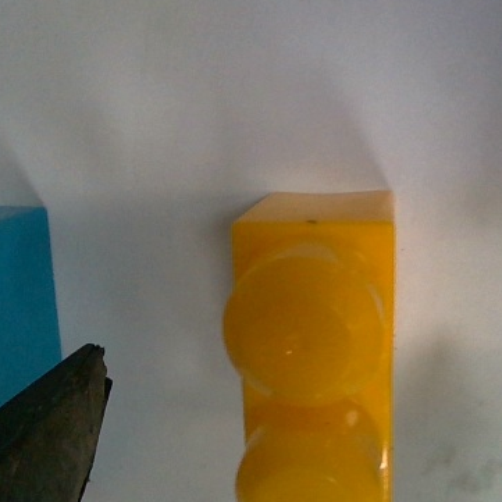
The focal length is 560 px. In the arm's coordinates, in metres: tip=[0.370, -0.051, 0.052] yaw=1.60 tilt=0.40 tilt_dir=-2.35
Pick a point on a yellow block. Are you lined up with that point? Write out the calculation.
Yellow block: pixel (312, 376)
Spot straight below the gripper: (332, 365)
Error right in the image: about -0.002 m
Error up in the image: about 0.001 m
Image right, in the arm's axes = (cos(yaw), sin(yaw)) = (cos(1.60), sin(1.60)) = (-0.029, 1.000)
Image up, in the arm's axes = (-sin(yaw), cos(yaw)) = (-1.000, -0.029)
Move = error right * image right + error up * image up = -0.002 * (-0.029, 1.000) + 0.001 * (-1.000, -0.029) = (-0.001, -0.002) m
Target = tip + move = (0.370, -0.051) + (-0.001, -0.002) = (0.369, -0.053) m
Distance to move = sqrt((-0.001)^2 + (-0.002)^2) = 0.002 m
Lined up (within 0.02 m)? 0.002 < 0.02, so yes
